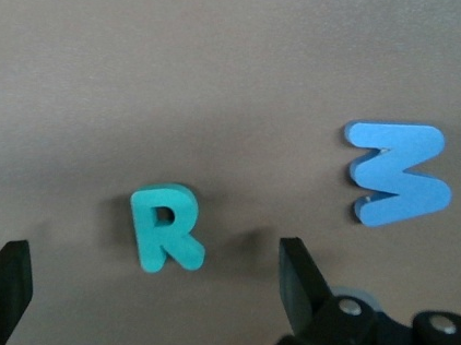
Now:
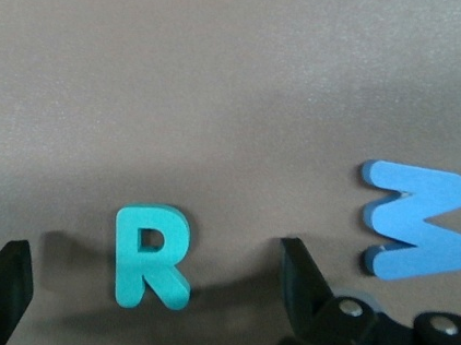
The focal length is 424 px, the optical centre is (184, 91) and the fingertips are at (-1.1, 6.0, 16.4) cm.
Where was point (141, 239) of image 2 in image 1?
[155, 215]
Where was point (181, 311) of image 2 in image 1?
[198, 269]
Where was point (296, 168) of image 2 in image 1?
[285, 135]
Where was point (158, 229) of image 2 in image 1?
[169, 207]
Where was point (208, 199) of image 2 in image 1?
[210, 168]
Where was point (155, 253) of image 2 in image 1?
[169, 226]
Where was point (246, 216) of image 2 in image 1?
[245, 182]
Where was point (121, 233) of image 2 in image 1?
[137, 212]
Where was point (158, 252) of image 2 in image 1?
[172, 225]
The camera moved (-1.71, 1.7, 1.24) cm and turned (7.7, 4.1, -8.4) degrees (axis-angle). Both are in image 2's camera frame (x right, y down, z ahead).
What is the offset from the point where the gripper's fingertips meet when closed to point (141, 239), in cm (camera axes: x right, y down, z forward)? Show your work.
Match in image 1: (155, 215)
Lens distortion: small
Without the rotation = (155, 215) rotated by (-7.7, -4.1, 8.4) degrees = (99, 273)
Shift in x = 99 - 141 = -42 px
Pixels from centre = 99 - 184 = -85 px
Depth = (focal length · move right - pixels from centre · move ahead) / shift = (424 · (-1.71) - (-85) · 1.24) / (-42) = (-725.04 - (-105.4)) / (-42) = -619.64 / (-42) = 14.8 cm
Right of the camera = (x - centre x) · depth / focal length = (141 - 184) · 14.8 / 424 = -1.5 cm
Down from the camera = (y - centre y) · depth / focal length = (239 - 91) · 14.8 / 424 = 5.2 cm
Offset = (right, down, depth) - fingertips = (-1.5, 5.2, 14.8) - (-1.1, 6.0, 16.4) = (-0.4, -0.8, -1.6) cm
Between the fingers? yes
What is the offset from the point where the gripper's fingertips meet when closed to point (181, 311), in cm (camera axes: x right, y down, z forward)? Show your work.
Match in image 1: (198, 269)
Lens distortion: small
Without the rotation = (198, 269) rotated by (-7.7, -4.1, 8.4) degrees = (135, 339)
Shift in x = 135 - 181 = -46 px
Pixels from centre = 135 - 184 = -49 px
Depth = (focal length · move right - pixels from centre · move ahead) / shift = (424 · (-1.71) - (-49) · 1.24) / (-46) = (-725.04 - (-60.76)) / (-46) = -664.28 / (-46) = 14.4 cm
Right of the camera = (x - centre x) · depth / focal length = (181 - 184) · 14.4 / 424 = -0.1 cm
Down from the camera = (y - centre y) · depth / focal length = (311 - 91) · 14.4 / 424 = 7.5 cm
Offset = (right, down, depth) - fingertips = (-0.1, 7.5, 14.4) - (-1.1, 6.0, 16.4) = (1.0, 1.5, -2.0) cm
Between the fingers? maybe
